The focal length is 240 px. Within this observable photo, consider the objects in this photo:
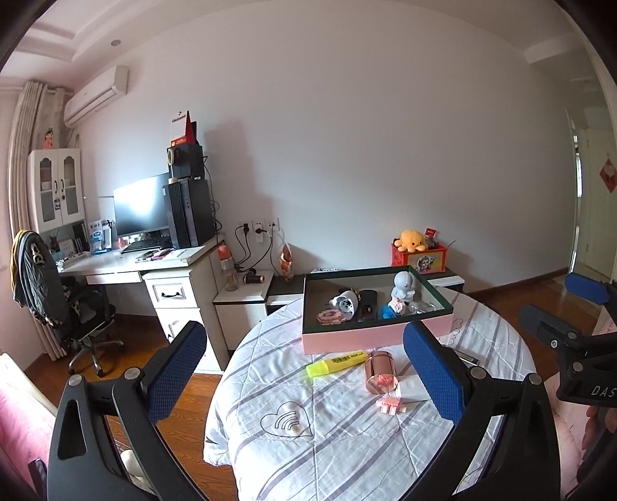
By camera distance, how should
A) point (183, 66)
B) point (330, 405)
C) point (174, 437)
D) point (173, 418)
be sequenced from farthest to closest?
point (183, 66)
point (173, 418)
point (174, 437)
point (330, 405)

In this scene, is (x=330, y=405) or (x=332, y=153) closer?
(x=330, y=405)

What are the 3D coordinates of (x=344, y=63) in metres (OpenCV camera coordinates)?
(0.284, -1.286, 1.205)

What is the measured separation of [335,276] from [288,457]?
448 mm

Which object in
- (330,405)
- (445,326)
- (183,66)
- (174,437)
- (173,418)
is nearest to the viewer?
(330,405)

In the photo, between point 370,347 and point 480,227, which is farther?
point 480,227

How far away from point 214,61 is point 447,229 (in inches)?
82.16

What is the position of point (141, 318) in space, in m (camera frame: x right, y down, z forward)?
(-1.483, 0.591, 1.760)

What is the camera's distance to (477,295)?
162.1 cm

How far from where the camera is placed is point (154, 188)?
1292mm

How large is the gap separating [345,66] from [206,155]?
3.664ft

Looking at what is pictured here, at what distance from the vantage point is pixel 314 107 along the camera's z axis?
4.279 feet

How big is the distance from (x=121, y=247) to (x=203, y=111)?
1218 mm

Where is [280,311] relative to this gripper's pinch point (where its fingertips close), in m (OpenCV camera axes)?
(-0.052, 0.100, 0.412)

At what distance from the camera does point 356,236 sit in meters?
1.52

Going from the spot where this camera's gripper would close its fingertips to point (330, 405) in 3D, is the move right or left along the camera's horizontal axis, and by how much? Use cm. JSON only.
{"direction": "right", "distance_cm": 3.8}

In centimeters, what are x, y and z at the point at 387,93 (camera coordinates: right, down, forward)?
(57.1, -108.1, 125.7)

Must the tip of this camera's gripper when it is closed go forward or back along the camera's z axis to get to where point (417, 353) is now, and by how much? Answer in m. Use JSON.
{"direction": "back", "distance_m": 0.041}

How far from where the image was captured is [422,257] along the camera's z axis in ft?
4.36

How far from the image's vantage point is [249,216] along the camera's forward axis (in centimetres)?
149.6

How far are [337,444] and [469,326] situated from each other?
0.35m

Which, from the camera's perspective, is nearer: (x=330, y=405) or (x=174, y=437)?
(x=330, y=405)

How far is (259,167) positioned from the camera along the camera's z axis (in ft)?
4.63

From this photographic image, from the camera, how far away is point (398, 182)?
1.42 m

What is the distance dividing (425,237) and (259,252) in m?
1.13

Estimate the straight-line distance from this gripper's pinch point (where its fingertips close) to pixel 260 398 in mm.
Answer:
248

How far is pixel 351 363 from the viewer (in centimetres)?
34.7
